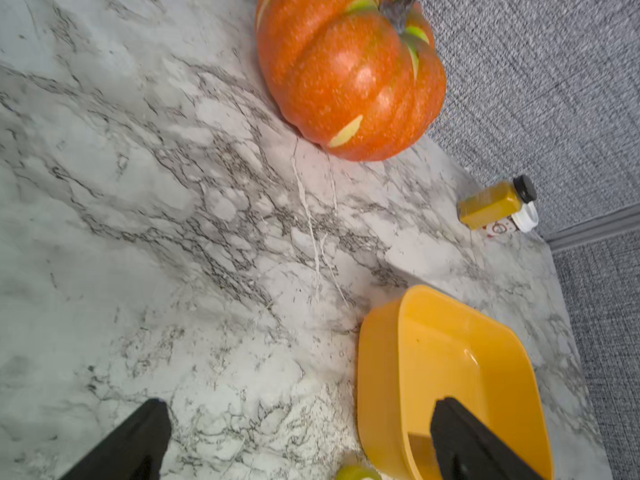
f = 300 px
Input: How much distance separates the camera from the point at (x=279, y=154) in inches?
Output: Close to 12.5 inches.
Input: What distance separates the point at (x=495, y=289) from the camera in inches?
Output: Around 20.8 inches.
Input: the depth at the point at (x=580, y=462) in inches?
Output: About 20.2 inches from the camera.
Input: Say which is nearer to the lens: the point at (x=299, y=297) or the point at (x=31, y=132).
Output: The point at (x=31, y=132) is closer.
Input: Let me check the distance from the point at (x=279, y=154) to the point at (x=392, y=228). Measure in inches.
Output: 6.9 inches or so.
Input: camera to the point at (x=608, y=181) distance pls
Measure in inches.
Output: 25.9 inches, roughly.
